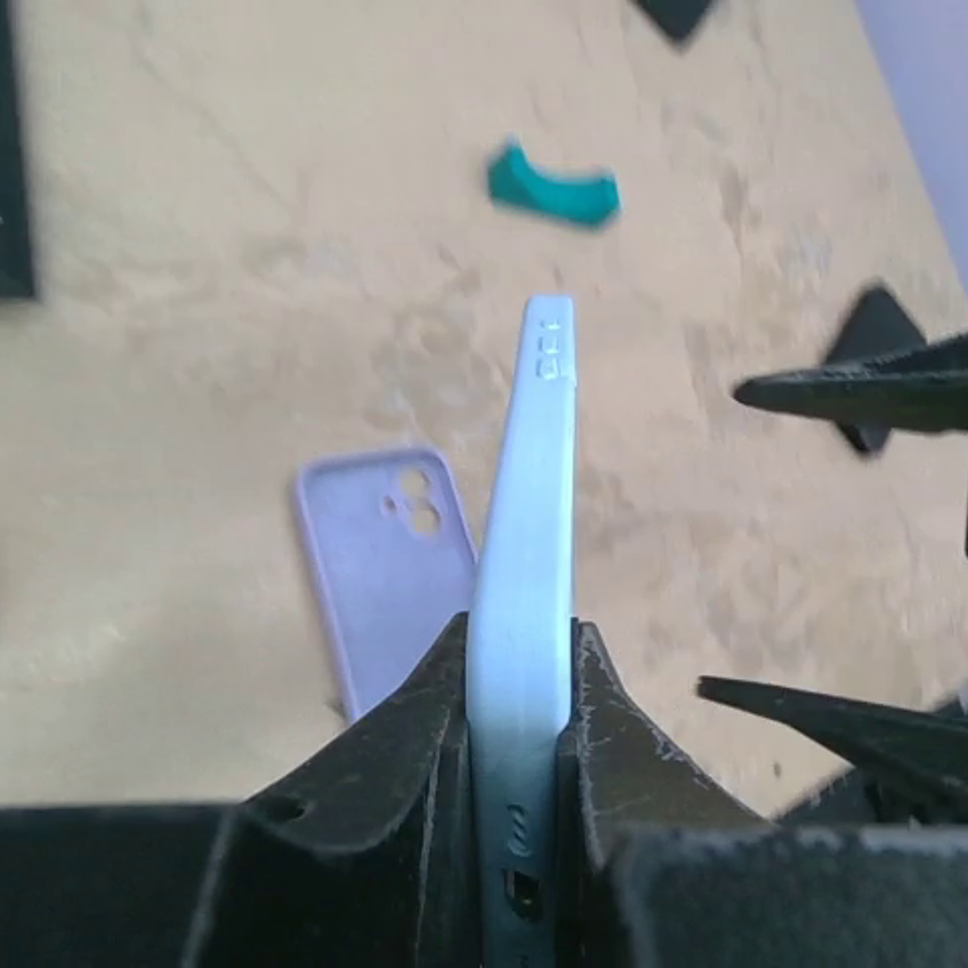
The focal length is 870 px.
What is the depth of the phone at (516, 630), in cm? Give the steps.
Real size ~ 1.2 cm
Edges: (469, 630), (574, 631)
Size in pixels = sqrt((574 - 469)**2 + (631 - 630)**2) = 105 px
Depth = focal length * real size / size in pixels = 870 * 1.2 / 105 = 9.9 cm
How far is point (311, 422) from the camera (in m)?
0.388
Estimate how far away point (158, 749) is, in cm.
31.9
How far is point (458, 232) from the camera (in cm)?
46.6
